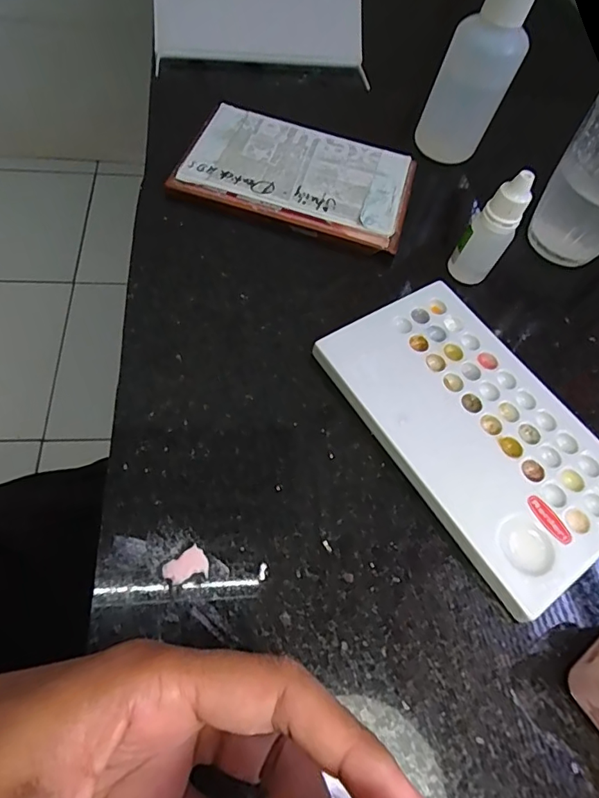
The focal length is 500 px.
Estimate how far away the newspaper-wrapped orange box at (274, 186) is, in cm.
34.0
